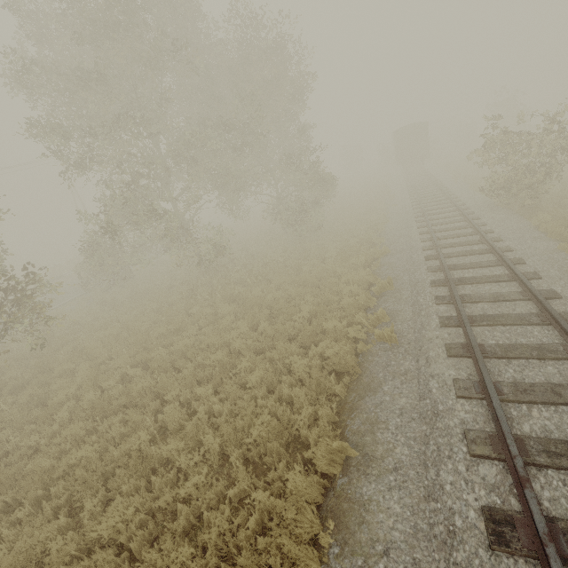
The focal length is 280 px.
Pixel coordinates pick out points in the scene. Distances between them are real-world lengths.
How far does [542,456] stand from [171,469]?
6.10m

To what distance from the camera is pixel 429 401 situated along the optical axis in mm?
4875

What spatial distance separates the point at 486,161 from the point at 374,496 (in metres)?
14.4

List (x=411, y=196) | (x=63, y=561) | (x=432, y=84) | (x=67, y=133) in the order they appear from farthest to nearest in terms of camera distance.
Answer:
(x=432, y=84), (x=411, y=196), (x=67, y=133), (x=63, y=561)

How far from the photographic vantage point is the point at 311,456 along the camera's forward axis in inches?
189

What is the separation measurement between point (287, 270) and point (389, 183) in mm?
23595

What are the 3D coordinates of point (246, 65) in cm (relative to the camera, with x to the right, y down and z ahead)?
(-214, -1239, 1608)

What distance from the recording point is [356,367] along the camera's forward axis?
20.7 ft

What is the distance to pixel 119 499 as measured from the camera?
16.2 feet

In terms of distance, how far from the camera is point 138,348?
33.7ft

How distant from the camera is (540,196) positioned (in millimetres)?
13500

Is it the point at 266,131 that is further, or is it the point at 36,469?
the point at 266,131

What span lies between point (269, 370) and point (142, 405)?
3678 millimetres

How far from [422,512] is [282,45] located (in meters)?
20.6

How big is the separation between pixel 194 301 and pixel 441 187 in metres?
18.0

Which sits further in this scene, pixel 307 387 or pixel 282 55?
pixel 282 55

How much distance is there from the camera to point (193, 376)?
304 inches

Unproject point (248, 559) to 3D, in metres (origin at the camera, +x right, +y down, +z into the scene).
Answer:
(-0.48, 3.67, 3.78)

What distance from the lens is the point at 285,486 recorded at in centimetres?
473

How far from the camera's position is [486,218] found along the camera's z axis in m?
12.3

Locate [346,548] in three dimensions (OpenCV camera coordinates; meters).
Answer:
(0.77, 3.25, 3.50)

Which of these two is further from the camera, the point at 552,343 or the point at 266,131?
the point at 266,131

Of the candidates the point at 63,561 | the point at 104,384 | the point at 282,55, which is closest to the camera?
the point at 63,561
